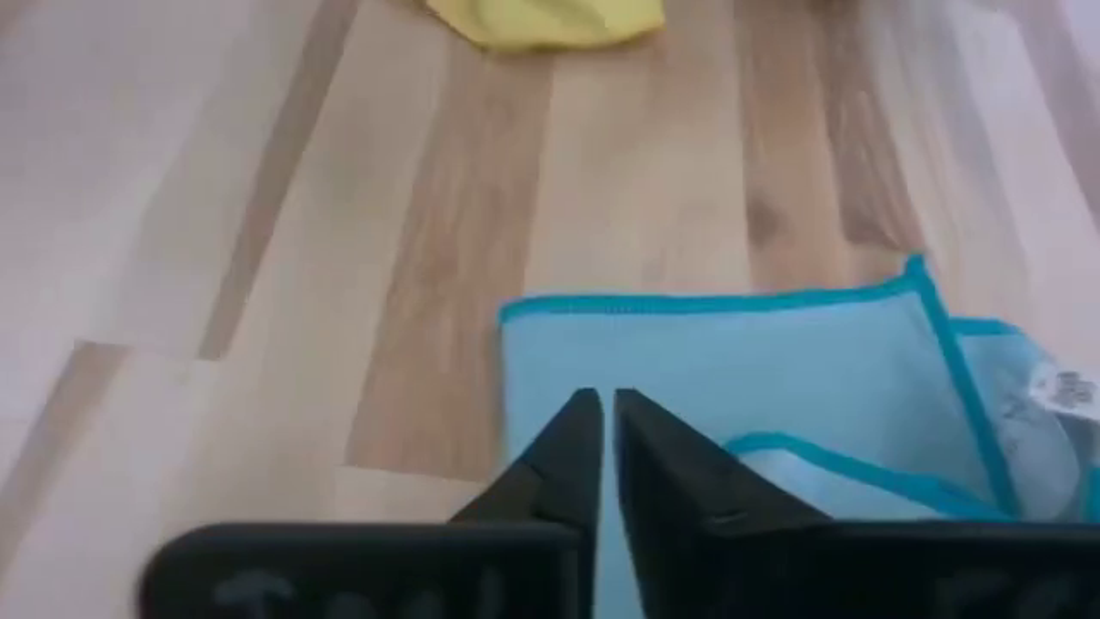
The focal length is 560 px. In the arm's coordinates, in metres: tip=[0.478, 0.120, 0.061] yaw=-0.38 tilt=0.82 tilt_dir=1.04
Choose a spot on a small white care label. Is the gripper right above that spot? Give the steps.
Small white care label: at (1059, 387)
Going straight down, the gripper lands at: (547, 473)
Error right in the image ≈ 0.155 m
Error up in the image ≈ 0.024 m
Image right, in the arm's axes = (cos(yaw), sin(yaw)) = (cos(-0.38), sin(-0.38)) = (0.929, -0.371)
Image up, in the arm's axes = (-sin(yaw), cos(yaw)) = (0.371, 0.929)
Move = error right × image right + error up × image up = 0.155 × (0.929, -0.371) + 0.024 × (0.371, 0.929) = (0.153, -0.035) m
Target = tip + move = (0.478, 0.120) + (0.153, -0.035) = (0.631, 0.085) m
Length of the move = √(0.153² + (-0.035)²) = 0.157 m
Lined up (within 0.02 m)? 0.157 ≥ 0.02, so no
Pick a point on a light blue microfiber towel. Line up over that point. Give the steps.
Light blue microfiber towel: at (856, 389)
Going straight down, the gripper lands at: (547, 473)
Error right in the image ≈ 0.115 m
Error up in the image ≈ 0.034 m
Image right, in the arm's axes = (cos(yaw), sin(yaw)) = (cos(-0.38), sin(-0.38)) = (0.929, -0.371)
Image up, in the arm's axes = (-sin(yaw), cos(yaw)) = (0.371, 0.929)
Move = error right × image right + error up × image up = 0.115 × (0.929, -0.371) + 0.034 × (0.371, 0.929) = (0.119, -0.011) m
Target = tip + move = (0.478, 0.120) + (0.119, -0.011) = (0.597, 0.109) m
Length of the move = √(0.119² + (-0.011)²) = 0.120 m
Lined up before moving (within 0.02 m)? 0.120 ≥ 0.02, so no
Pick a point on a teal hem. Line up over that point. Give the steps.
Teal hem: at (922, 489)
Going straight down, the gripper lands at: (547, 473)
Error right in the image ≈ 0.121 m
Error up in the image ≈ -0.003 m
Image right, in the arm's axes = (cos(yaw), sin(yaw)) = (cos(-0.38), sin(-0.38)) = (0.929, -0.371)
Image up, in the arm's axes = (-sin(yaw), cos(yaw)) = (0.371, 0.929)
Move = error right × image right + error up × image up = 0.121 × (0.929, -0.371) + (-0.003) × (0.371, 0.929) = (0.111, -0.048) m
Target = tip + move = (0.478, 0.120) + (0.111, -0.048) = (0.589, 0.072) m
Length of the move = √(0.111² + (-0.048)²) = 0.121 m
Lined up before moving (within 0.02 m)? 0.121 ≥ 0.02, so no
